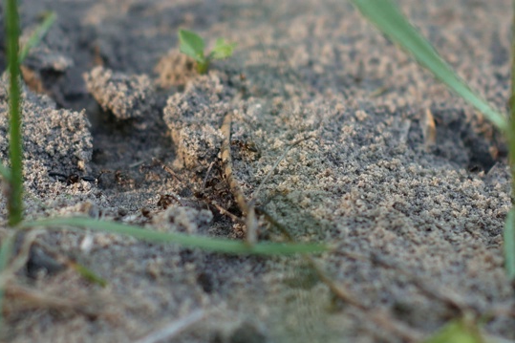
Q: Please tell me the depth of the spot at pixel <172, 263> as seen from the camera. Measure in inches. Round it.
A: 8 inches.
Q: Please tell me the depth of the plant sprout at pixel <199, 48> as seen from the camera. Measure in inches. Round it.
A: 11 inches.
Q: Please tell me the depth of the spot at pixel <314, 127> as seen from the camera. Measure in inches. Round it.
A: 10 inches.
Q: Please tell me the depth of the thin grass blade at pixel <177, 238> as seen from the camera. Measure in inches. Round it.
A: 7 inches.
